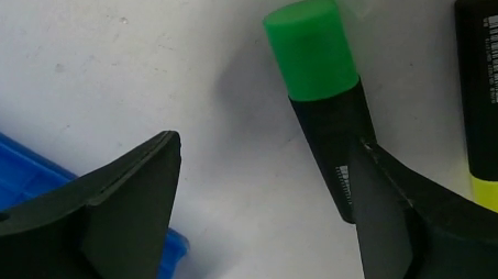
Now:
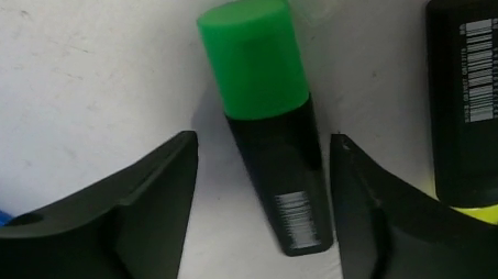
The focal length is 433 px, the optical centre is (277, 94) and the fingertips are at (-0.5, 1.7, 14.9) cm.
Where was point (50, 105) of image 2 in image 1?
[139, 95]
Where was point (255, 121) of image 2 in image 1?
[313, 102]
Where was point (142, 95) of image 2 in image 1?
[215, 83]
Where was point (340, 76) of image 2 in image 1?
[383, 64]
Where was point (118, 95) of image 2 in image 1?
[194, 84]
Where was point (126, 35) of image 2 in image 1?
[204, 35]
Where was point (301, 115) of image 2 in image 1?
[353, 97]
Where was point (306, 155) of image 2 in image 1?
[358, 131]
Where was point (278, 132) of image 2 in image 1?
[333, 111]
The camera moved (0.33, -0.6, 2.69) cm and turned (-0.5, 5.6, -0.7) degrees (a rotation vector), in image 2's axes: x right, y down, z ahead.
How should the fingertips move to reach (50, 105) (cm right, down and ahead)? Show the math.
In image 1: (139, 95)
Lens distortion: small
Without the rotation = (139, 95) rotated by (0.5, -5.6, 0.7) degrees = (91, 89)
Parallax in x = 91 - 50 = 41 px
Pixels from centre = 91 - 277 = -186 px
Depth = (focal length * move right - pixels from centre * move ahead) / parallax = (433 * 0.33 - (-186) * 2.69) / 41 = (142.89 - (-500.34)) / 41 = 643.23 / 41 = 15.7 cm
Right of the camera = (x - centre x) * depth / focal length = (50 - 277) * 15.7 / 433 = -8.2 cm
Down from the camera = (y - centre y) * depth / focal length = (105 - 94) * 15.7 / 433 = 0.4 cm
From the fingertips = (right, down, depth) - fingertips = (-8.2, 0.4, 15.7) - (-0.5, 1.7, 14.9) = (-7.7, -1.3, 0.8) cm
Between the fingers? no
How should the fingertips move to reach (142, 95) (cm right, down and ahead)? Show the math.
In image 1: (215, 83)
Lens distortion: small
Without the rotation = (215, 83) rotated by (0.5, -5.6, 0.7) degrees = (171, 78)
Parallax in x = 171 - 142 = 29 px
Pixels from centre = 171 - 277 = -106 px
Depth = (focal length * move right - pixels from centre * move ahead) / parallax = (433 * 0.33 - (-106) * 2.69) / 29 = (142.89 - (-285.14)) / 29 = 428.03 / 29 = 14.8 cm
Right of the camera = (x - centre x) * depth / focal length = (142 - 277) * 14.8 / 433 = -4.6 cm
Down from the camera = (y - centre y) * depth / focal length = (95 - 94) * 14.8 / 433 = 0.0 cm
From the fingertips = (right, down, depth) - fingertips = (-4.6, 0.0, 14.8) - (-0.5, 1.7, 14.9) = (-4.1, -1.7, -0.1) cm
Between the fingers? maybe
